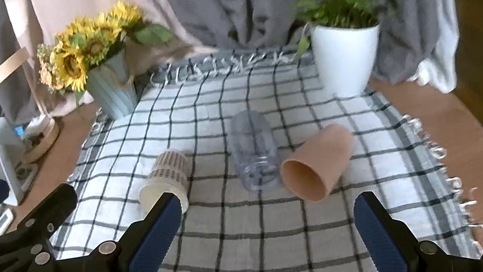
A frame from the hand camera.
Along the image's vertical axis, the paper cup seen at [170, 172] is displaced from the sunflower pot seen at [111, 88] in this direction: down.
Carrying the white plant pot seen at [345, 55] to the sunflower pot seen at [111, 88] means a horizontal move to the left in the frame.
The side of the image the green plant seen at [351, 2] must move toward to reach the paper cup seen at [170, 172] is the left.
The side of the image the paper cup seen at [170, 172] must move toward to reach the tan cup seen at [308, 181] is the right.
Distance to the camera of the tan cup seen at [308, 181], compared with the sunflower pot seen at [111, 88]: closer.
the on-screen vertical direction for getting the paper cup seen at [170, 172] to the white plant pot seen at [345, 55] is up
